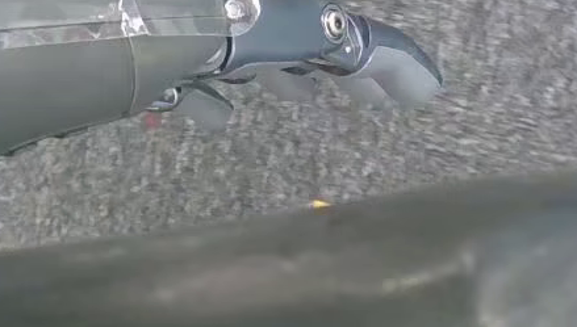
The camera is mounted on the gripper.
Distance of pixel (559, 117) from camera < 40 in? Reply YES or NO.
YES
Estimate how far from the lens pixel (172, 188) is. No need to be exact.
23 in
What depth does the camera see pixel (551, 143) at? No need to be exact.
22 in
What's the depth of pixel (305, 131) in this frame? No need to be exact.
23 in
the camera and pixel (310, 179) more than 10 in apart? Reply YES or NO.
YES
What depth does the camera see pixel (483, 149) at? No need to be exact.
22 in
